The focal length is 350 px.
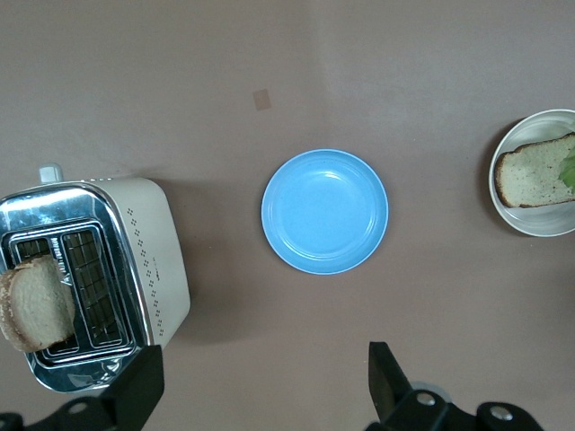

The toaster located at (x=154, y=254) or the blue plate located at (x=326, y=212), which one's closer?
The toaster.
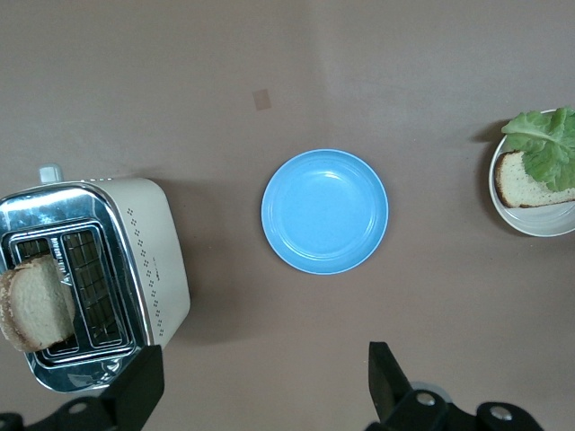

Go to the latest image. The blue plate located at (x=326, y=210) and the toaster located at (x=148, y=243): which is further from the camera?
The blue plate.
